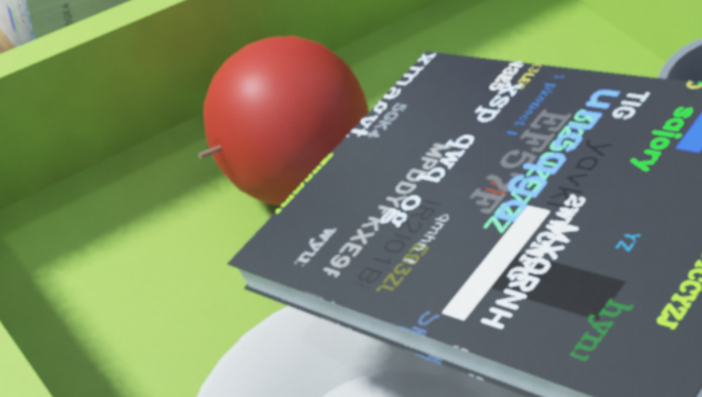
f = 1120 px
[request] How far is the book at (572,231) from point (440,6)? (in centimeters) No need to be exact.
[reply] 30
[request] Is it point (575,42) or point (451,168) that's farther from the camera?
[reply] point (575,42)
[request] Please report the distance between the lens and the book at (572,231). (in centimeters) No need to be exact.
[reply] 35
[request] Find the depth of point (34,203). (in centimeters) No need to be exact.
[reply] 52
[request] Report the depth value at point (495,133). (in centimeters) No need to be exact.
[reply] 41
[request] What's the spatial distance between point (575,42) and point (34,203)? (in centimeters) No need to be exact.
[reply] 30
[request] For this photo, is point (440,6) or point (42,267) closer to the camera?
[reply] point (42,267)
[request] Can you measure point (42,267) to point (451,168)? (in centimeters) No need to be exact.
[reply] 20
